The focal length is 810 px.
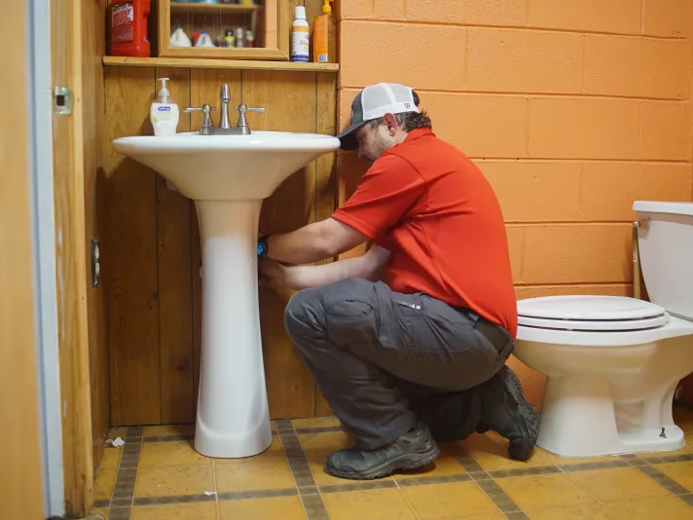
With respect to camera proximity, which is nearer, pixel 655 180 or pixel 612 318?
pixel 612 318

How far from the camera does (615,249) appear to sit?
2613 millimetres

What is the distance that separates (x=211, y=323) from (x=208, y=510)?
52 centimetres

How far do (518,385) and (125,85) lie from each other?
1388mm

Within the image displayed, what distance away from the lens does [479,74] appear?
2.45 m

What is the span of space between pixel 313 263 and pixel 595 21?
115 cm

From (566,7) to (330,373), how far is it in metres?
1.36

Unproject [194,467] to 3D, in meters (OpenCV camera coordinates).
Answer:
(-0.40, 0.54, 2.12)

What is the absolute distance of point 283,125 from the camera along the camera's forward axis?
2.40 metres

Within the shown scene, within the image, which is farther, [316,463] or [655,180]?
[655,180]

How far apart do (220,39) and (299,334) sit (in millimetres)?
927

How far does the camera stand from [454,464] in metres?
2.15

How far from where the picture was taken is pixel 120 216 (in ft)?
7.72

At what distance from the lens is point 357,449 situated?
2.09m

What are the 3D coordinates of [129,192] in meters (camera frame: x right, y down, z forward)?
(-0.63, -0.20, 2.35)

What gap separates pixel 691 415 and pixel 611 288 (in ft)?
1.55

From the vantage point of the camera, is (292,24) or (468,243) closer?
(468,243)

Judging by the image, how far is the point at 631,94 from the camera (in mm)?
2567

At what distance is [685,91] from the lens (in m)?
2.61

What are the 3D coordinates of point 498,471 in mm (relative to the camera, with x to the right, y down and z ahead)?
(396, 550, 2100)

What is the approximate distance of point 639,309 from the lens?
221 centimetres
